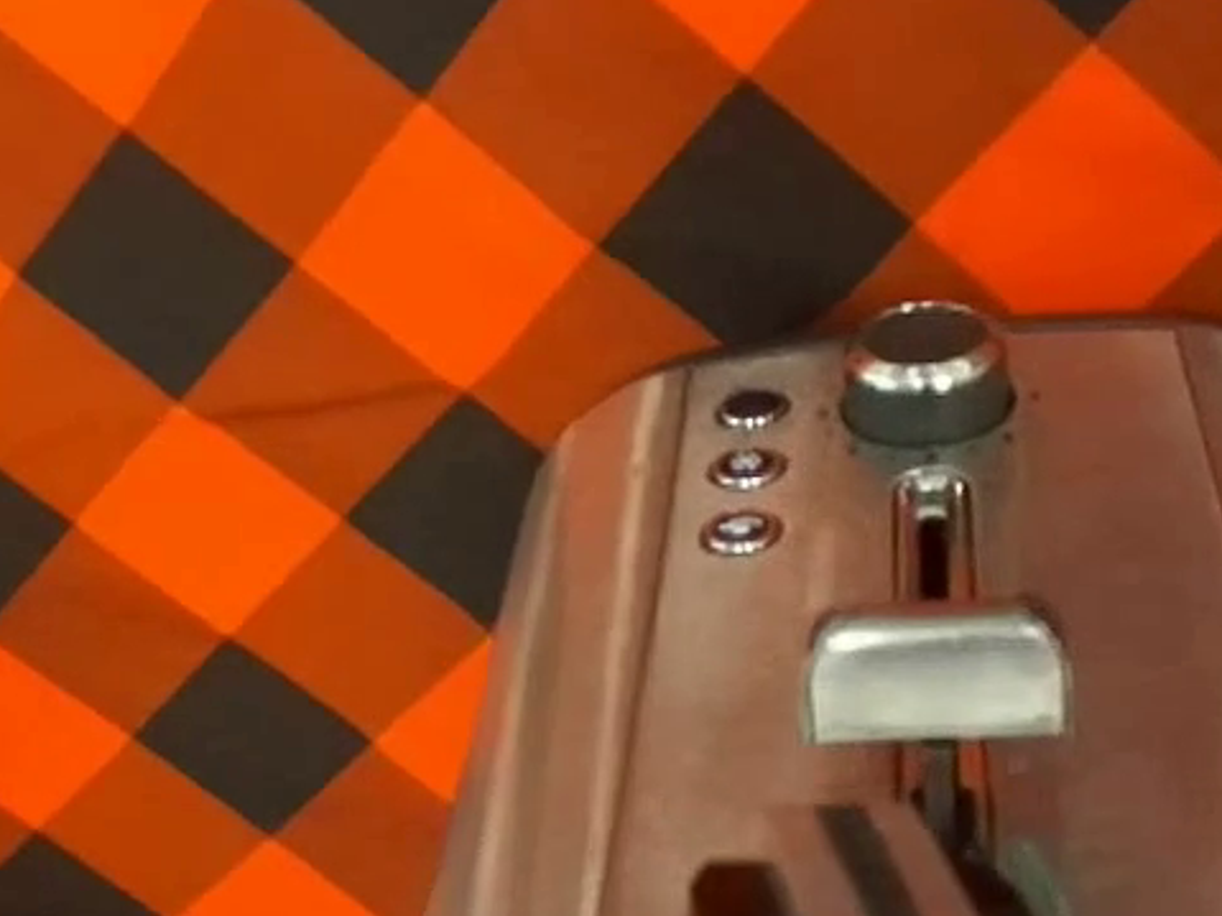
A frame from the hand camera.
[request] Suppose a fan blew on the round control knob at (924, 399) from the side that faces away from the centre of the picture. Which way would it get pushed, left or right?
1) right
2) left
[reply] 2
[request] Does a leftward nudge carry the round control knob toward the centre or away from the centre of the image?
1) toward the centre
2) away from the centre
[reply] 1
